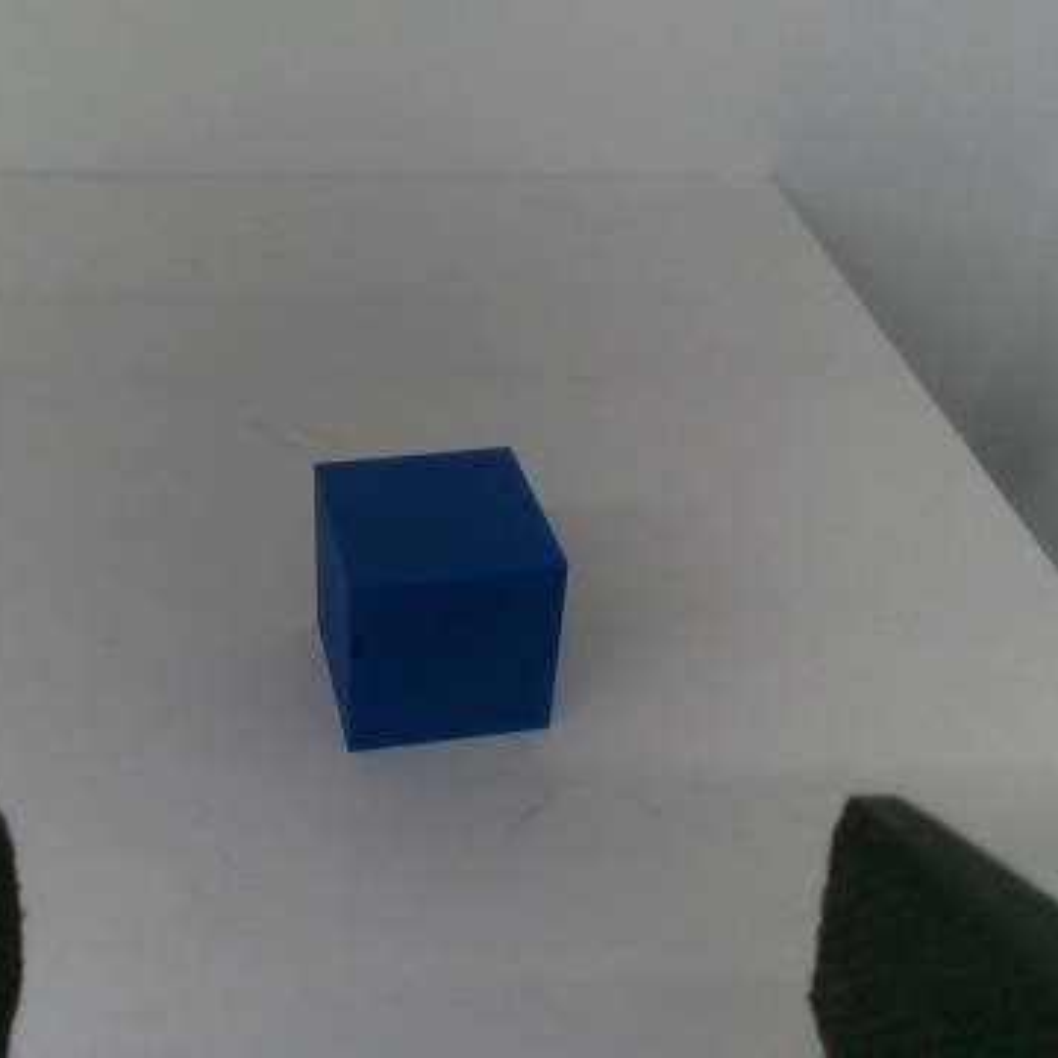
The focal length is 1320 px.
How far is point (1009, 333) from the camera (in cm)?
65.8
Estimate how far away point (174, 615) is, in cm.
35.7
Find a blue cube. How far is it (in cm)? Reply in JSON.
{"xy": [433, 598], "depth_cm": 28.8}
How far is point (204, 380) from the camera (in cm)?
46.5
